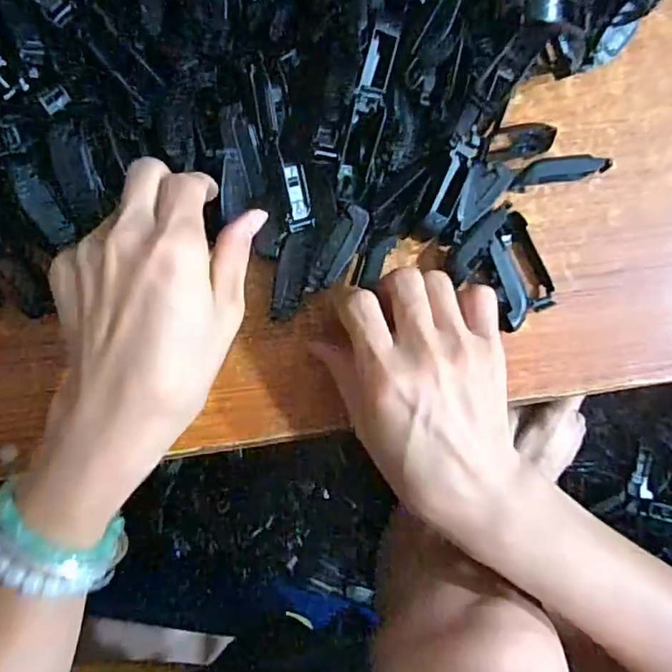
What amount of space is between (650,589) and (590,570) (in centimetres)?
2.8

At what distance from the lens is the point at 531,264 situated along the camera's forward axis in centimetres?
33.0

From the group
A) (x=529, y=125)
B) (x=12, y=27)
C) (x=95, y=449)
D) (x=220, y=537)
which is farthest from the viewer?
(x=220, y=537)

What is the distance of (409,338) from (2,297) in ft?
0.703

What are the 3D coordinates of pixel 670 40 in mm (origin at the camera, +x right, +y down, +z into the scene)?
(205, -185, 353)

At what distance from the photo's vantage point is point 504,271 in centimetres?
31.7

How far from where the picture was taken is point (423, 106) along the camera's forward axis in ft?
0.974

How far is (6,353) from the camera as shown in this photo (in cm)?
29.9

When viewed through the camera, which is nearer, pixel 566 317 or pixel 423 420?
pixel 423 420

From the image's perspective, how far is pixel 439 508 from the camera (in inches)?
10.41

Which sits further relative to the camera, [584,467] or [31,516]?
[584,467]

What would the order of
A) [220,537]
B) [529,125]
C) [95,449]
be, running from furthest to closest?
[220,537]
[529,125]
[95,449]

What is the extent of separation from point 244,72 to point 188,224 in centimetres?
11.3

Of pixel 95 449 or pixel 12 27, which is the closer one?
pixel 95 449

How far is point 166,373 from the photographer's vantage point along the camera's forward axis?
8.60 inches

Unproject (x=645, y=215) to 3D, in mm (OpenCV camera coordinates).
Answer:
(178, -73, 341)

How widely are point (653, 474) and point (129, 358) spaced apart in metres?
0.684

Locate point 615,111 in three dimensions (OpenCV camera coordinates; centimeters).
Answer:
(16.7, -13.8, 34.6)

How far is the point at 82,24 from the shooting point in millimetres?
261

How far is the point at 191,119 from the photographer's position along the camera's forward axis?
0.281 meters

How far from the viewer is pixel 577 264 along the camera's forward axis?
1.111 ft

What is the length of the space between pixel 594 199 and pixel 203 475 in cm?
53.2

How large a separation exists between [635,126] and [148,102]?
0.283 metres
